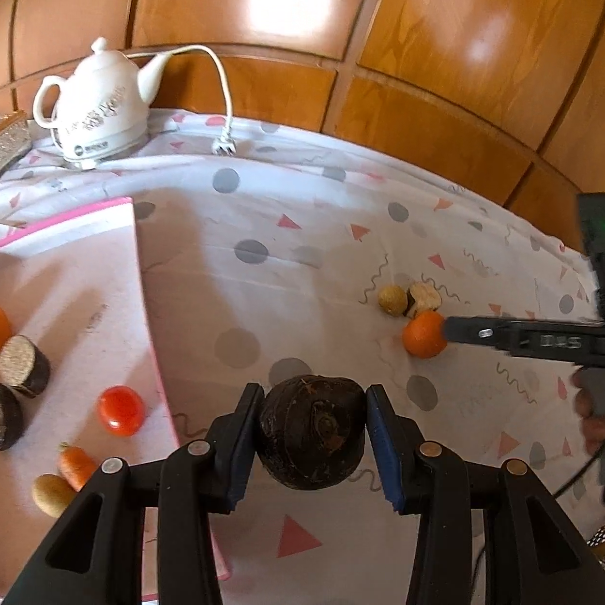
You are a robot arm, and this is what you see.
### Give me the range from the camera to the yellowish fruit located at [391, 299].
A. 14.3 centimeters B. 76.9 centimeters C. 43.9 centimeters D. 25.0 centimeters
D. 25.0 centimeters

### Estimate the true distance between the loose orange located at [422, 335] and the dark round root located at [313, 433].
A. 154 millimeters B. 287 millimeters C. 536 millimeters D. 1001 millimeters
A. 154 millimeters

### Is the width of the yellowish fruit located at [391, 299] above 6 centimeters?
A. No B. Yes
A. No

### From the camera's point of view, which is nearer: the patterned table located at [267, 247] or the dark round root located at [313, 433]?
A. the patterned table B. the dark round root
B. the dark round root

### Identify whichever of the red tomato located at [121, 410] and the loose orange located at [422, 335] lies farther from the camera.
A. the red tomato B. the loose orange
B. the loose orange

